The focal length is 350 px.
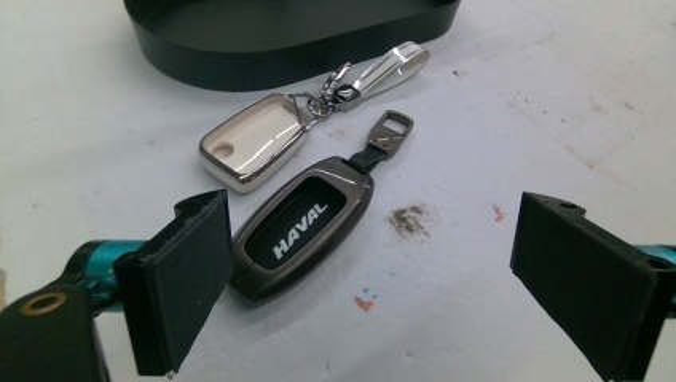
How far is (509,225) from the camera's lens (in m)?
0.20

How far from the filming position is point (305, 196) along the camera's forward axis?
0.563 ft

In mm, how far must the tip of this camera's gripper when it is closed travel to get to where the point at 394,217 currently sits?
80

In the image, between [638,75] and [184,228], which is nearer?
[184,228]

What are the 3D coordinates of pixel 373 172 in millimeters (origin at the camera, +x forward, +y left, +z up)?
(208, -21, 11)

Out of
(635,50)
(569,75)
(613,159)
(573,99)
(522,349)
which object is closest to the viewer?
(522,349)

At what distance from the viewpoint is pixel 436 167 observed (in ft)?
0.71

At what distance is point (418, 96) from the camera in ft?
0.85

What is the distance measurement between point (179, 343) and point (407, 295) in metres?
0.12

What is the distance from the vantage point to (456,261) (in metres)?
0.18

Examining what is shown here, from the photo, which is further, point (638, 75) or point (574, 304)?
point (638, 75)

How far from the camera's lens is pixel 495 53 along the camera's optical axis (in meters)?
0.31

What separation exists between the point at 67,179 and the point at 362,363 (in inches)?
6.87

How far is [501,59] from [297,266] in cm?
27.0

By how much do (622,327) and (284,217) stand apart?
0.13 m

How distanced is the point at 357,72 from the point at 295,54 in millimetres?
57

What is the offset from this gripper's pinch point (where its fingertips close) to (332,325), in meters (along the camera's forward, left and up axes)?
(0.038, 0.012, -0.051)

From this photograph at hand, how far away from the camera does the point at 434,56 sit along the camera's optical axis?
11.57 inches

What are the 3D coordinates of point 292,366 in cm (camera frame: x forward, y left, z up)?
(14.0, 1.9, -7.1)

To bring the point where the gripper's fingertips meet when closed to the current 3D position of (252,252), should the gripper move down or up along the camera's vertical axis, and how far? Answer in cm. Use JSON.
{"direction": "down", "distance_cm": 1.9}

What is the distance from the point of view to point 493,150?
23.2cm

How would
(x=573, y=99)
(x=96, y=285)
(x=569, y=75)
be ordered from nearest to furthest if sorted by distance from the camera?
(x=96, y=285)
(x=573, y=99)
(x=569, y=75)

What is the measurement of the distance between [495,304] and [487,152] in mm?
106

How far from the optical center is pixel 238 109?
226 mm

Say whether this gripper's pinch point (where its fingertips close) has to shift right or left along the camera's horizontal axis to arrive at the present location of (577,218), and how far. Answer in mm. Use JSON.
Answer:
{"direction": "right", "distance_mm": 45}

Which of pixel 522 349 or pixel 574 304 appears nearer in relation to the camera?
pixel 574 304

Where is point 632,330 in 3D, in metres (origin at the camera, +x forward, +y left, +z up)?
(0.063, -0.053, -0.025)
